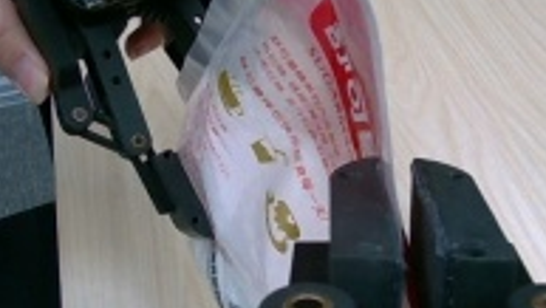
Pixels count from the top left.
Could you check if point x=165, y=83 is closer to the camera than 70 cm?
yep
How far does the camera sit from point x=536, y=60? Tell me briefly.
It's roughly 43.1 cm from the lens.
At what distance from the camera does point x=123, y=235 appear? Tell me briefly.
Approximately 36.6 cm.
